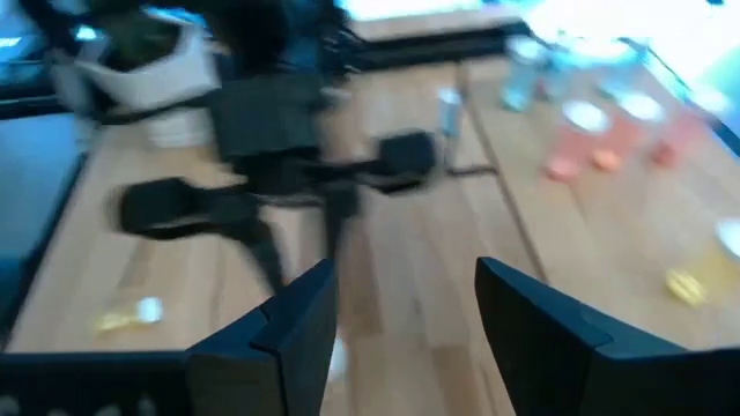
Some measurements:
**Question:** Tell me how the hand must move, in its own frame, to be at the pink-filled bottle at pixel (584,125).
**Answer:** 13.5 cm right / 1.8 cm up / 17.1 cm forward

